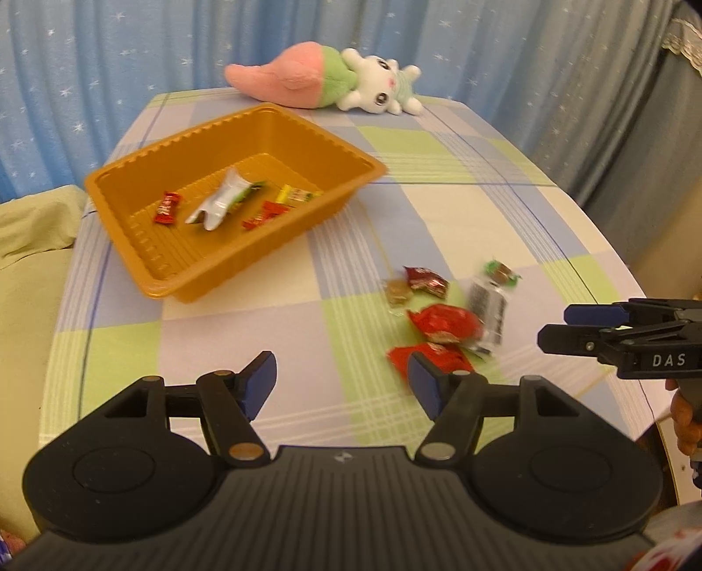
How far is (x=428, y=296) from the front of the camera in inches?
12.53

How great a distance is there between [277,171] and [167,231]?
0.166 meters

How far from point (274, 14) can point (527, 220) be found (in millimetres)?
744

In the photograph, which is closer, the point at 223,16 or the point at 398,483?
the point at 398,483

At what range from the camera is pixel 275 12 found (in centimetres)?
60.1

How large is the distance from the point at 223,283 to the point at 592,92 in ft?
4.847

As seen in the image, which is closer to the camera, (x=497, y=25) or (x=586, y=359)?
(x=586, y=359)

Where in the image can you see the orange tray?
(145, 268)

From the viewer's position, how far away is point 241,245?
23.9cm

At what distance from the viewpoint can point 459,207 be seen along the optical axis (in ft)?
1.412

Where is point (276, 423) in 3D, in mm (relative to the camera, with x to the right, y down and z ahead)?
(-49, 106, 220)

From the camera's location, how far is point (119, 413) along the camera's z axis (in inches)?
2.72

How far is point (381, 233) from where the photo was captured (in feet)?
1.210

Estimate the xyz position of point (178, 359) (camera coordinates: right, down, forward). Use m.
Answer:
(-0.134, 0.066, 0.237)

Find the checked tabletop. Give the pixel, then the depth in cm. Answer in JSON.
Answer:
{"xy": [461, 220], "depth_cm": 41.2}

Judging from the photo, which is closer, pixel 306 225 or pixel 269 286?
pixel 269 286

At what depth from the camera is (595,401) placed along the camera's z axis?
10.07 inches

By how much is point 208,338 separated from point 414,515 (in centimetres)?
24.5

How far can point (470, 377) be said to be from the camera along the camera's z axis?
3.78 inches
